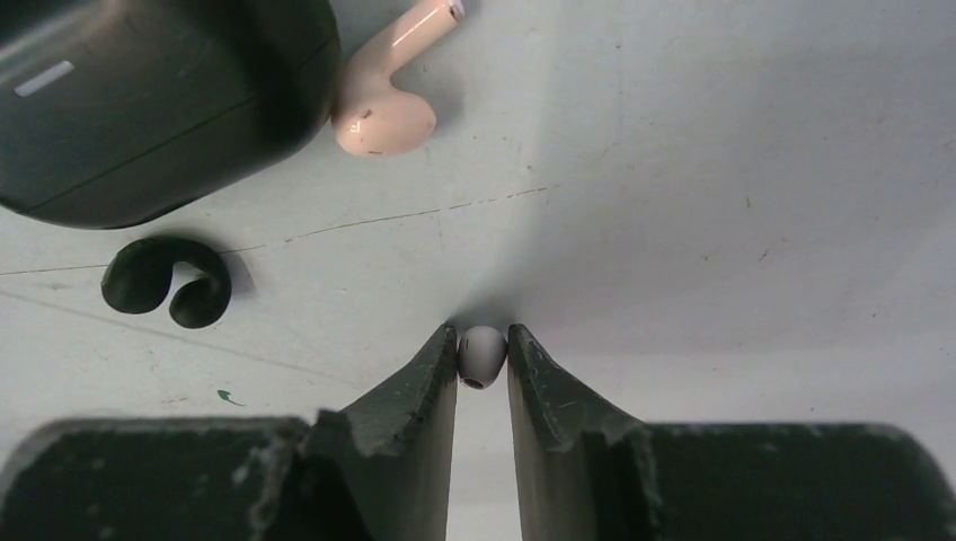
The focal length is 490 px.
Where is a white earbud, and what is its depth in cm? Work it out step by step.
Location: (483, 346)
Edge pixels: (483, 326), (483, 388)
Size in pixels = 388 - 326 = 62 px
Physical size ≈ 1.8 cm
Depth = focal length × physical size / size in pixels = 490 × 1.8 / 62 = 14.2 cm
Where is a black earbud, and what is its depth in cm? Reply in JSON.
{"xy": [138, 278], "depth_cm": 10.9}
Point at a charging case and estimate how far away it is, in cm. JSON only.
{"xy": [164, 95], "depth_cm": 6.5}
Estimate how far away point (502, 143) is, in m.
0.10
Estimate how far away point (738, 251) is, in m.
0.13
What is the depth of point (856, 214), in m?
0.12
